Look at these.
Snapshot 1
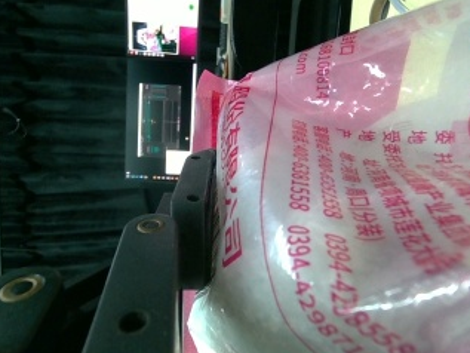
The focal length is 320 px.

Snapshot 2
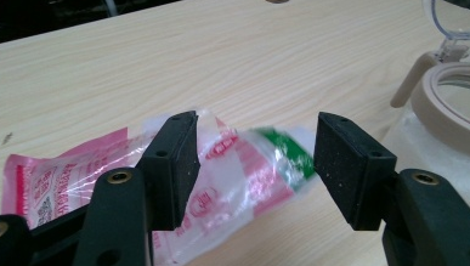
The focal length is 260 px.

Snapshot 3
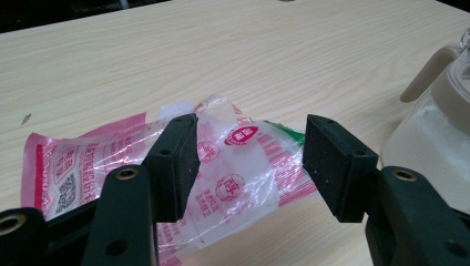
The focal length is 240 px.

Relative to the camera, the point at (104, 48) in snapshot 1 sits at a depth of 2.2 m.
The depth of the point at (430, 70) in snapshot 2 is 0.2 m.
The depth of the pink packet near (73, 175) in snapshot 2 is 0.2 m.
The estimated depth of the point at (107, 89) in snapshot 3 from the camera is 0.3 m.
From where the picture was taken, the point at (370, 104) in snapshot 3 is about 0.3 m away.
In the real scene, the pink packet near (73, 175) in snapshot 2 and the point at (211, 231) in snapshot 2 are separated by 0.1 m, point to point.
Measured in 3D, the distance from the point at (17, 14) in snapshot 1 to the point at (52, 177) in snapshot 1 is 1.1 m.
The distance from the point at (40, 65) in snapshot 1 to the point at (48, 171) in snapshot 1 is 0.7 m.
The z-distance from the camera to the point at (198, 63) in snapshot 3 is 0.3 m.
